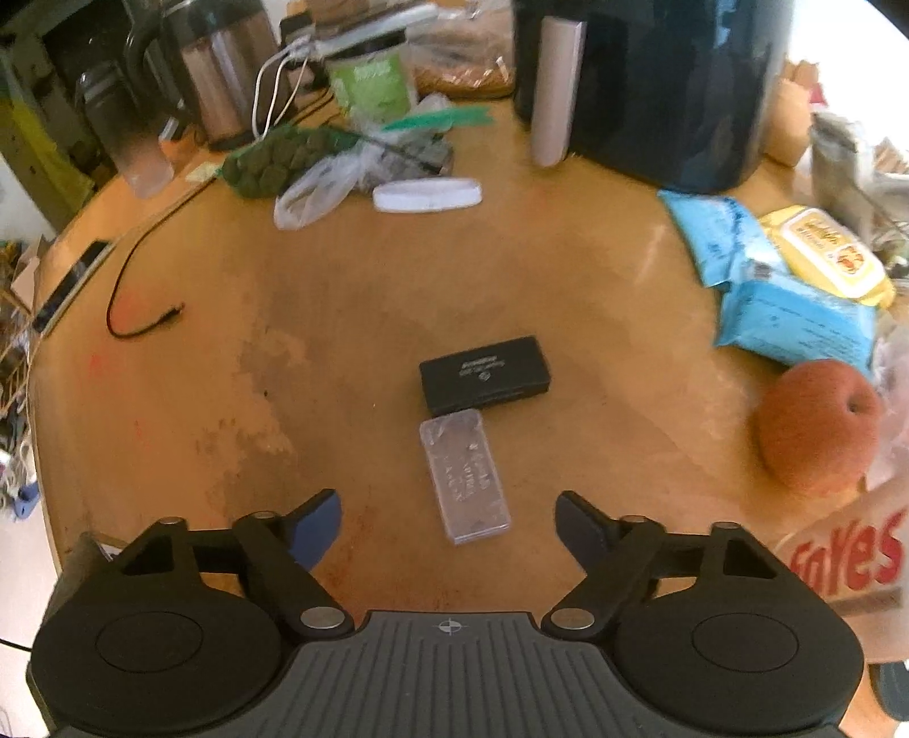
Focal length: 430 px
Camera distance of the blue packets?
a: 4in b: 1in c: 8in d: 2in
c
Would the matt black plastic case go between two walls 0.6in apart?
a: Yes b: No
b
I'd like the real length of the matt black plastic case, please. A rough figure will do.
3in.
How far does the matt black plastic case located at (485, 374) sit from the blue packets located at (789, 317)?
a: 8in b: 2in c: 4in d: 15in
a
